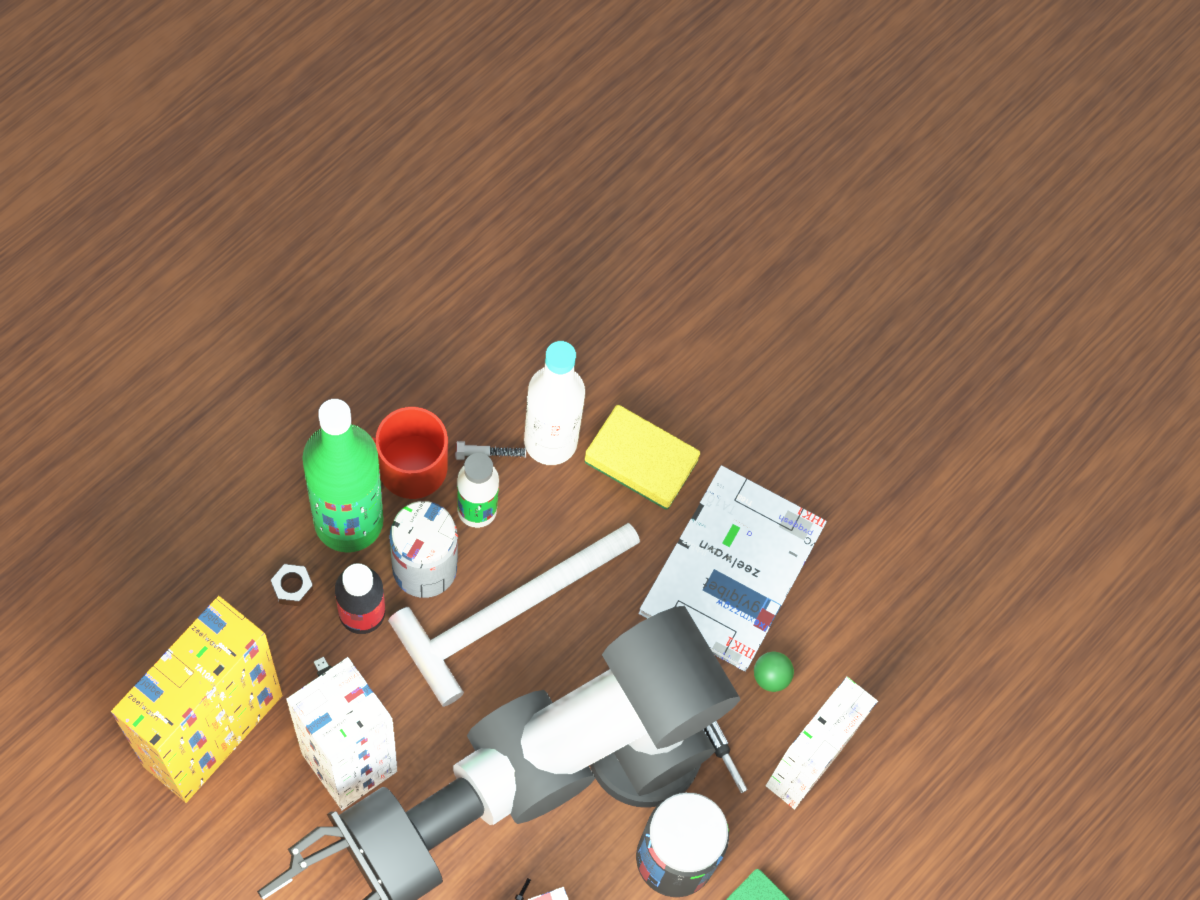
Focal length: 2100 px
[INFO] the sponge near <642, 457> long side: 0.4 feet
